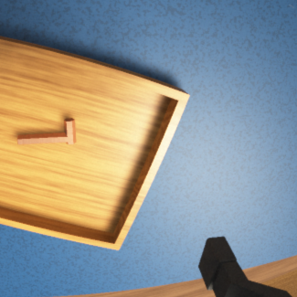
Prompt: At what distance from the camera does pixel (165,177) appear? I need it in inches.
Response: 9.2 inches.

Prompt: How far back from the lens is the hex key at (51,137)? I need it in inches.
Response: 7.5 inches.

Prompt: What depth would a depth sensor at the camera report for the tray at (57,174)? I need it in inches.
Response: 8.3 inches.

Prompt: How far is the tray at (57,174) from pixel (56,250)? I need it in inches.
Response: 3.1 inches.

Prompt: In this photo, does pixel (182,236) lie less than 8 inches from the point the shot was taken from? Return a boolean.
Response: False

